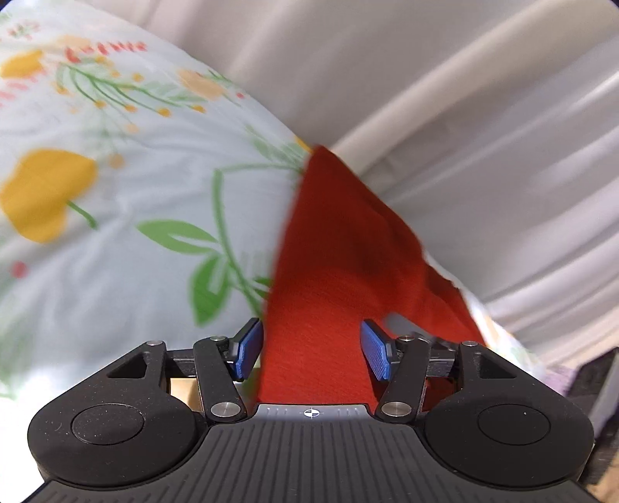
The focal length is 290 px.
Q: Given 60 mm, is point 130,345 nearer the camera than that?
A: no
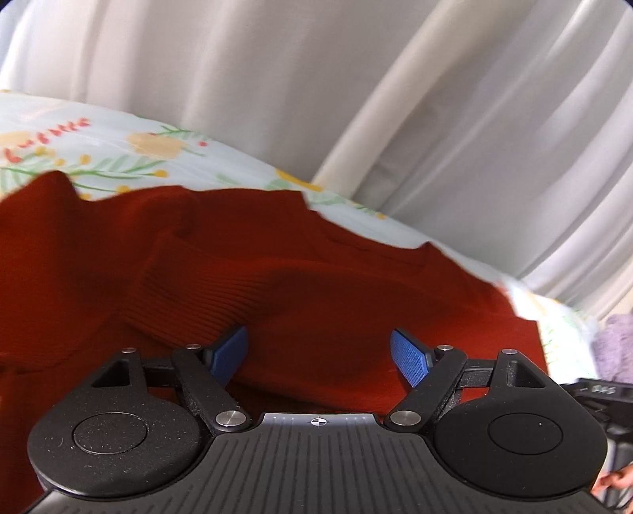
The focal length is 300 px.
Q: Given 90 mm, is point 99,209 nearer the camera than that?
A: no
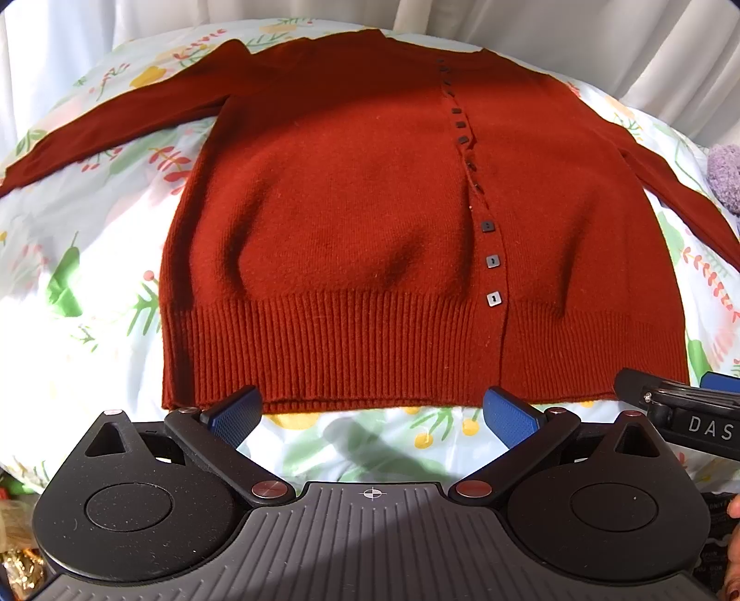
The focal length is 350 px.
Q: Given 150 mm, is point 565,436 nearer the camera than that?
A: yes
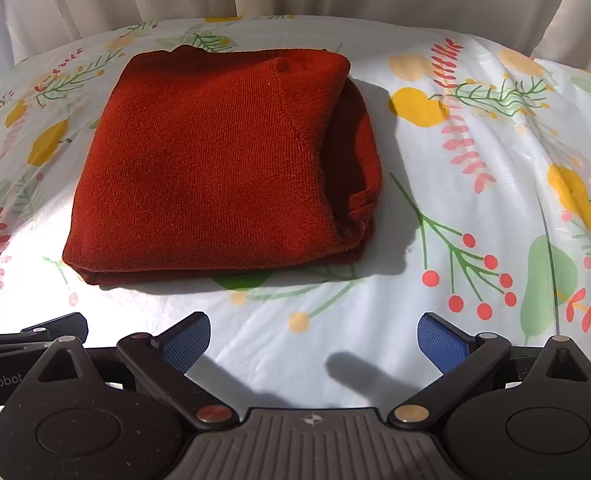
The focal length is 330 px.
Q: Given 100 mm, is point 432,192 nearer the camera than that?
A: no
